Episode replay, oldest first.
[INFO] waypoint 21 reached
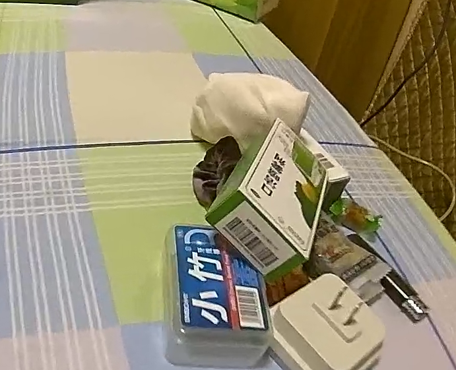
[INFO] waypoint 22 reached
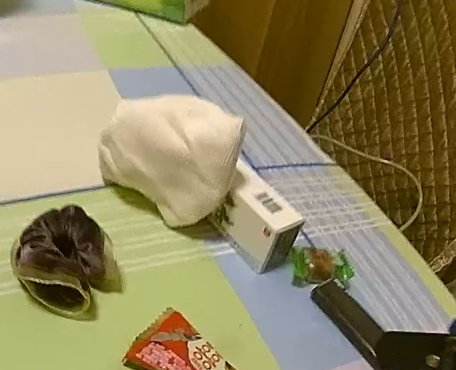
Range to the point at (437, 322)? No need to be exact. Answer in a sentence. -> It's roughly 12 inches from the lens.
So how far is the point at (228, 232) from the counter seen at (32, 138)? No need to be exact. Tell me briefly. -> About 7 inches.
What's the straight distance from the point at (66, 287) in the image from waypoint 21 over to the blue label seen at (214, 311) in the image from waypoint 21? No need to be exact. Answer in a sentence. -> My estimate is 4 inches.
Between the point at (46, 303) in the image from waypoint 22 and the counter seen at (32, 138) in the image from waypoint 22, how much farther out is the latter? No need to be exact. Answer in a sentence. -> It's 5 inches deeper.
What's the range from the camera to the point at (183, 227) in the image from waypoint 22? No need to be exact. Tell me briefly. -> Roughly 13 inches.
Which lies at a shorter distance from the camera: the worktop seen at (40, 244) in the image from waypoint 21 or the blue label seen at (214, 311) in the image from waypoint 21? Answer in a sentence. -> That would be the blue label.
